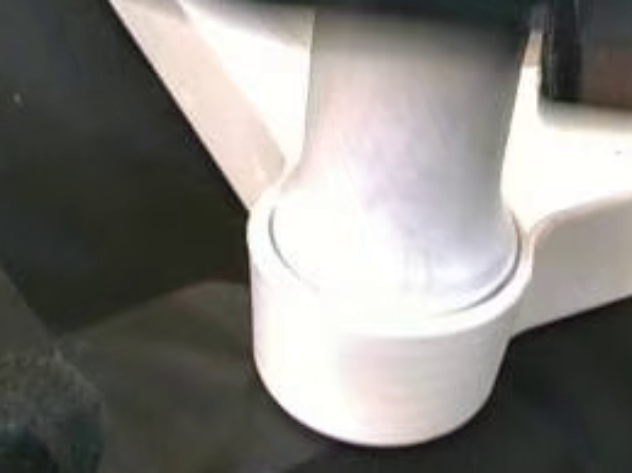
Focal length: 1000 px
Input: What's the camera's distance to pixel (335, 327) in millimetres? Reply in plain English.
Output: The camera is separated from pixel (335, 327) by 204 mm.
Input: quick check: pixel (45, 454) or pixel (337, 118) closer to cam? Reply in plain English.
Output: Depth-wise, of pixel (45, 454) and pixel (337, 118), the nearer is pixel (45, 454).
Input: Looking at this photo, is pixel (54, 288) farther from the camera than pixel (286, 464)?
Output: Yes
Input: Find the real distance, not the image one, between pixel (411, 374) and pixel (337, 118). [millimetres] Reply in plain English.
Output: A string stretched from pixel (411, 374) to pixel (337, 118) would measure 57 mm.
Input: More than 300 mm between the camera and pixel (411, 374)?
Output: No
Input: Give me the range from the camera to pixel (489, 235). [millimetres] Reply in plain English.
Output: The depth of pixel (489, 235) is 204 mm.
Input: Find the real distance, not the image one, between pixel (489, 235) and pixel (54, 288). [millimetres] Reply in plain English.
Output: As the crow flies, pixel (489, 235) to pixel (54, 288) is 115 mm.
